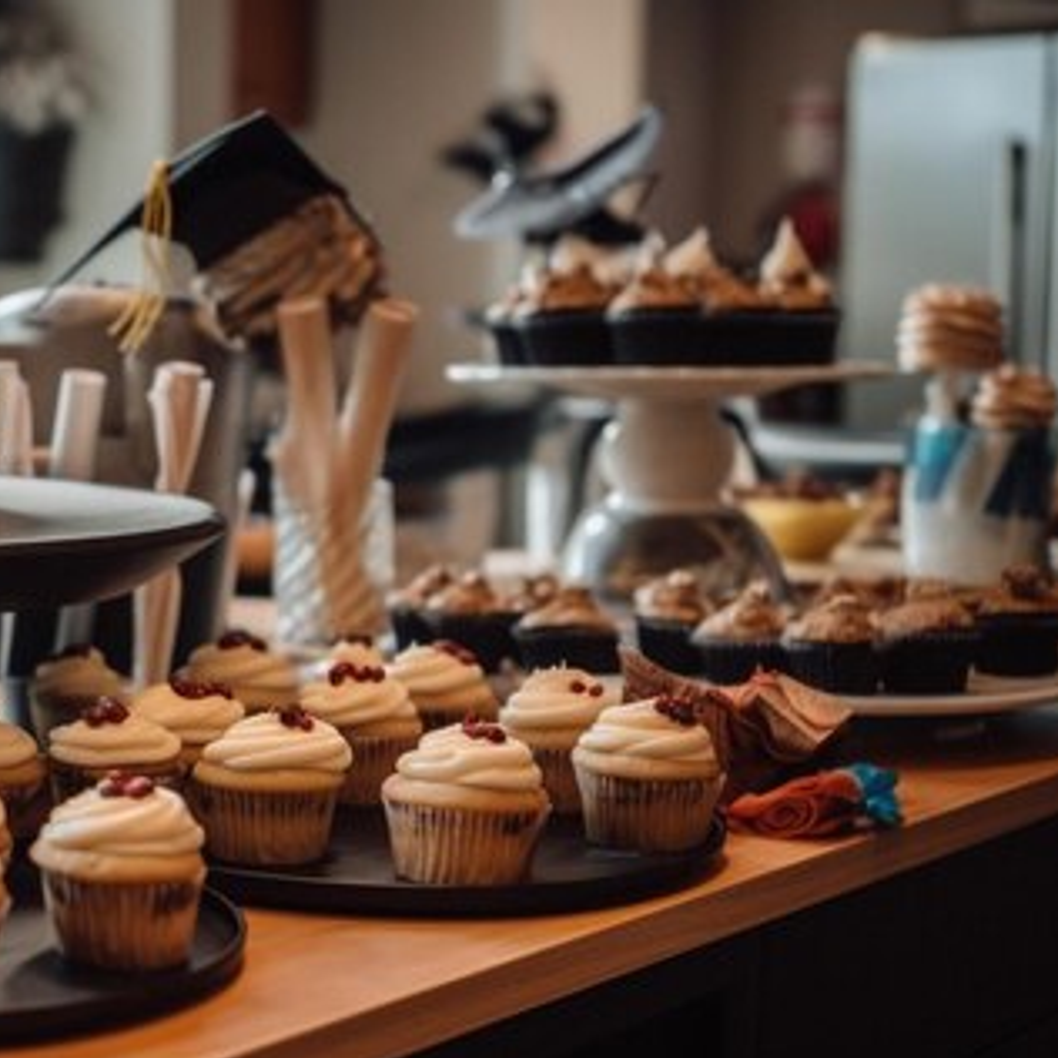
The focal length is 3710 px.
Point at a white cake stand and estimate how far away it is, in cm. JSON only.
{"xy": [664, 470], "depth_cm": 201.9}
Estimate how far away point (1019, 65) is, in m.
3.849
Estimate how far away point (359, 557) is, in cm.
190.5
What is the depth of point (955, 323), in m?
2.087
